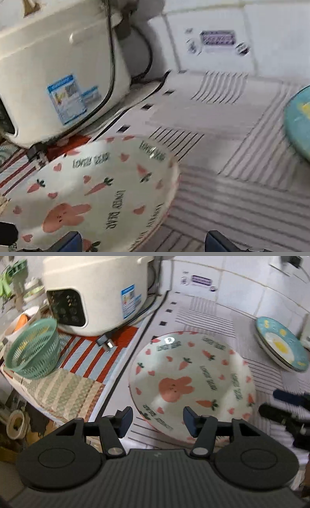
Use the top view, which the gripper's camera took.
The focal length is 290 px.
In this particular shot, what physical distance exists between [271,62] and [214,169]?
230 millimetres

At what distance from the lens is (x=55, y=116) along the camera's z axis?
414 mm

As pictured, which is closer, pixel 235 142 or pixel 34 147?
pixel 235 142

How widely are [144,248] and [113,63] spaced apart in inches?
11.50

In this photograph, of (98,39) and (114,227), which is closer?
(114,227)

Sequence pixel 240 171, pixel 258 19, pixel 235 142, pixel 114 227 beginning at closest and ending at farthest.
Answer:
pixel 114 227
pixel 240 171
pixel 235 142
pixel 258 19

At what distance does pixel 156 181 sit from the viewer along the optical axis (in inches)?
10.94

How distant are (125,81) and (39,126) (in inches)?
6.93

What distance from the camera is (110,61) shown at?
46.5 centimetres

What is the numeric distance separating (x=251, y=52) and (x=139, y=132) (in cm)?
21.8

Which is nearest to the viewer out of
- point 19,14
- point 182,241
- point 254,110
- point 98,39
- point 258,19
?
point 182,241

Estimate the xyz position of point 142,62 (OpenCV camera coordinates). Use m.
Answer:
(-0.023, -0.127, 0.574)

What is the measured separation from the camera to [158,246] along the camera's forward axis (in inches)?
8.57

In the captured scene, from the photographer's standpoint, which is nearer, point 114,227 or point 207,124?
point 114,227

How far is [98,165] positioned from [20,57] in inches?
7.50

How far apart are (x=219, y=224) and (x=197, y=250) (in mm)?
29

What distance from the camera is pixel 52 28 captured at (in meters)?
0.386

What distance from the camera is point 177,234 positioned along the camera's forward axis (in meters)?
0.223

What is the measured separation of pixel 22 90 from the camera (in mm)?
386

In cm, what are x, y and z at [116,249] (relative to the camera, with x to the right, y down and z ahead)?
(-3.1, 9.9, 21.9)

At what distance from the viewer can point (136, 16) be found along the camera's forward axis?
534 mm

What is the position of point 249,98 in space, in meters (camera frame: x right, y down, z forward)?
(0.132, -0.042, 0.395)

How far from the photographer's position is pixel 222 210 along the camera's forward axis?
0.232 m
